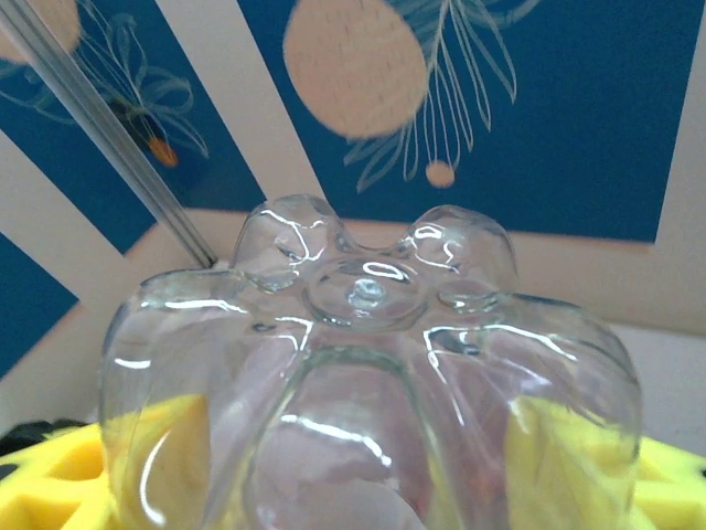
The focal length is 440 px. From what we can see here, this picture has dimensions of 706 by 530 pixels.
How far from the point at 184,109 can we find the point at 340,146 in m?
0.262

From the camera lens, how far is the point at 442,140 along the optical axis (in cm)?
48.4

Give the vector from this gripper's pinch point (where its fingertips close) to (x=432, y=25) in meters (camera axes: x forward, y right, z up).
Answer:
(0.303, 0.074, 0.254)

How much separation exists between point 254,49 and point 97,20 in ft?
0.854

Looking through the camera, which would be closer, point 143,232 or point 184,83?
point 184,83

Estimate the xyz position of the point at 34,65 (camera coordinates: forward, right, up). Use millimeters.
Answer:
(658, -484, 305)

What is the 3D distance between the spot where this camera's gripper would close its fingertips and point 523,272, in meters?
0.536

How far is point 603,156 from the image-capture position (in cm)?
41.5

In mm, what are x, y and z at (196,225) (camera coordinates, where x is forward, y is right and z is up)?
(902, -321, 82)

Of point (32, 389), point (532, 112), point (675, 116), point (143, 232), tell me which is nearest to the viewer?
point (675, 116)

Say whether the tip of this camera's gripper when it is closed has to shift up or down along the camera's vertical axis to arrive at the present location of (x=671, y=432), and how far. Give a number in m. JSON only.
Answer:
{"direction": "down", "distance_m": 0.141}

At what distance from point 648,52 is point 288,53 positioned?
348 mm

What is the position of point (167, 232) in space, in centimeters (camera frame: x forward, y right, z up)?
(88.8, -37.8, 6.7)

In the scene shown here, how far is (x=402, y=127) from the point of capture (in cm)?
49.5

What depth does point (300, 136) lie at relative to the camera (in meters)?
0.579

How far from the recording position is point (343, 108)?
20.17 inches

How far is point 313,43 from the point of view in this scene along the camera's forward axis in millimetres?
467

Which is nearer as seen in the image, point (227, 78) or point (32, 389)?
point (227, 78)

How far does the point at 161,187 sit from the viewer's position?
0.834m

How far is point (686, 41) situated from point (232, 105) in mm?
497

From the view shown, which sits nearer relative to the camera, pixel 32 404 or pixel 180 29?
pixel 180 29

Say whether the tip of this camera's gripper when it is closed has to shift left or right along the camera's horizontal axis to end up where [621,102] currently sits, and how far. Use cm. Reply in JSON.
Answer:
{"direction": "right", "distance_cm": 23.4}

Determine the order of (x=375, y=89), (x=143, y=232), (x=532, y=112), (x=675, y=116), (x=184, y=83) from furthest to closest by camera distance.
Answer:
(x=143, y=232) > (x=184, y=83) > (x=375, y=89) > (x=532, y=112) > (x=675, y=116)

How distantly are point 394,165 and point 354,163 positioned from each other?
0.190ft

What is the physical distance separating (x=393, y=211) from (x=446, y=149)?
0.450ft

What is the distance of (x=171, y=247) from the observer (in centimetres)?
90.3

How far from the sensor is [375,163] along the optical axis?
55.6 cm
